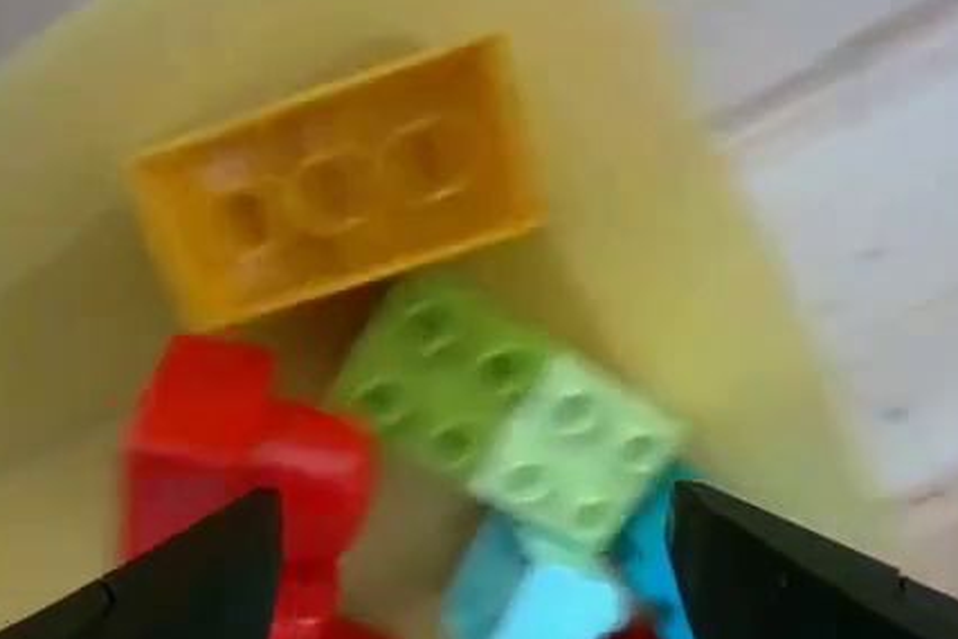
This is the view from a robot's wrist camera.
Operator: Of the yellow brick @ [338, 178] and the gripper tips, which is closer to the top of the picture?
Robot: The yellow brick @ [338, 178] is closer to the top edge than the gripper tips.
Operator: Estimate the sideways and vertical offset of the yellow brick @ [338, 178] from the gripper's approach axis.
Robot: Move 2.2cm left and 4.7cm up.
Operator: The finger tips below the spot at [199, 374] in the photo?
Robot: Yes.
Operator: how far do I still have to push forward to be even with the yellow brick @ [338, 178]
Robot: 2.8cm along the approach axis.
